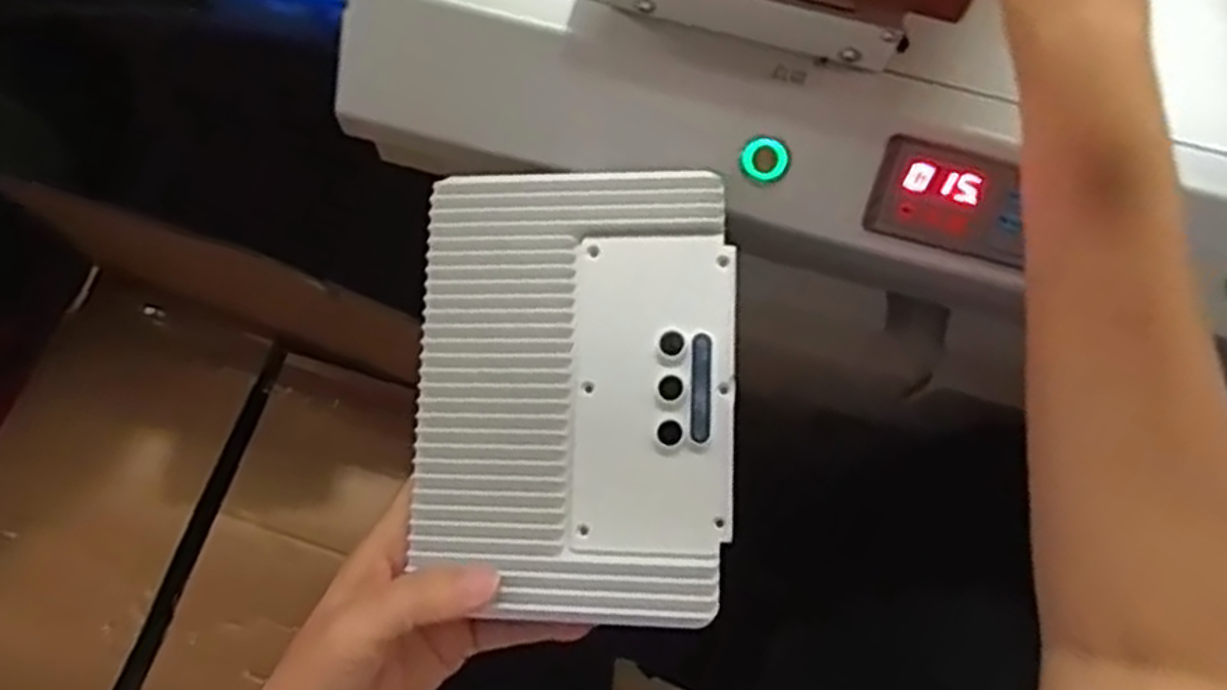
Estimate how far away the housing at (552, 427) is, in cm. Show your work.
Endpoints: (571, 173), (571, 623)
Actual size ≈ 18.8 cm
Size in pixels = 623 - 173 = 450 px
Focal length ≈ 980 px
Depth = focal length · actual size / size in pixels = 980 · 18.8 / 450 = 40.9 cm
